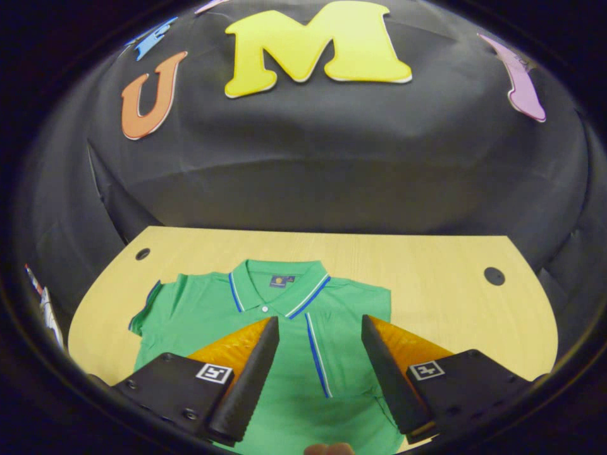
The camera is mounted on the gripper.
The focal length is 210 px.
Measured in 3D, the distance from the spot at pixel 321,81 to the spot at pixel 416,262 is 414 millimeters.
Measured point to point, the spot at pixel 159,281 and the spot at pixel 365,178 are 471 millimeters apart.
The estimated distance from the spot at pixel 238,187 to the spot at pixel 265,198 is 67 millimeters.
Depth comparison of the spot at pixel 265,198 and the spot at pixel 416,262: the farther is the spot at pixel 265,198.
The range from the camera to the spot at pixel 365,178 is 354 millimeters.
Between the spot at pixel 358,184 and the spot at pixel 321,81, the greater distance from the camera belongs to the spot at pixel 358,184.
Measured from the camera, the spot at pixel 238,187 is 424 millimeters away.
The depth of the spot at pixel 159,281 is 324 millimeters.
